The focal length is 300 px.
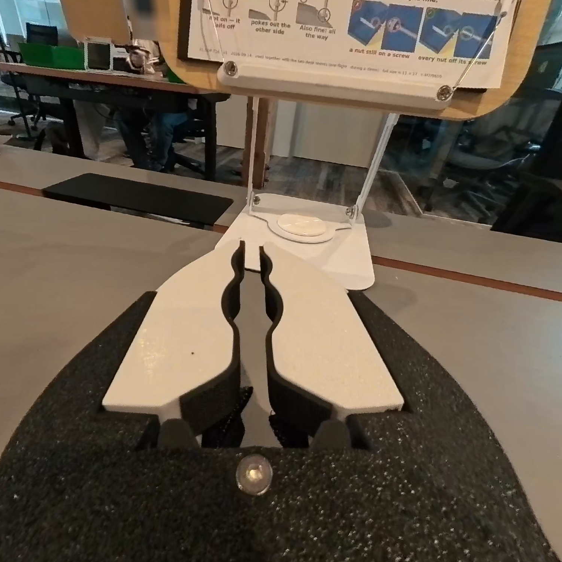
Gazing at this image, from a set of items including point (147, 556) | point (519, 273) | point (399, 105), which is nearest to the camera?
point (147, 556)

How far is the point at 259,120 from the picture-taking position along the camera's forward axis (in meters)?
2.207

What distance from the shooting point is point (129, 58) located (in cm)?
153.4

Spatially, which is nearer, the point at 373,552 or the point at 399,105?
the point at 373,552

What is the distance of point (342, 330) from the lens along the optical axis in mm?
83

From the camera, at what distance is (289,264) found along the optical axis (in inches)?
4.28

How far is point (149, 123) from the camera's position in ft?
6.244

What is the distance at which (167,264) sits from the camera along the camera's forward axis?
0.285m

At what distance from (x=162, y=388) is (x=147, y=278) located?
0.222 metres

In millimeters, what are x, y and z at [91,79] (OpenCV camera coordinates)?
(-946, -1006, 1367)

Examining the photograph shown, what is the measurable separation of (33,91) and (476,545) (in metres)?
2.336

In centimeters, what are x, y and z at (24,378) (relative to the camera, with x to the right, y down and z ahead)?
(-15.4, 5.8, 16.9)

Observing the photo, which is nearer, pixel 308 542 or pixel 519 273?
pixel 308 542

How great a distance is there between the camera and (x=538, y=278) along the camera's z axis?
0.372m

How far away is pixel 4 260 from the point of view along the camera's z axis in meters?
0.252

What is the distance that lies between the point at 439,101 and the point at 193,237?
0.891 ft

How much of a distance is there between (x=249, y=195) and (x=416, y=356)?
0.343 m

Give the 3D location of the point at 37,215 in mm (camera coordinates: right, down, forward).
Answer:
(-288, -77, 325)

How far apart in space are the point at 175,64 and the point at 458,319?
1.159 ft

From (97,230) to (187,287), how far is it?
0.962 ft

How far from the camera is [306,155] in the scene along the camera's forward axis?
11.880 ft

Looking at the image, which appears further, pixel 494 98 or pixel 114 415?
pixel 494 98

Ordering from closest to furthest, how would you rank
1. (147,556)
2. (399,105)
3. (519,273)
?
(147,556)
(399,105)
(519,273)
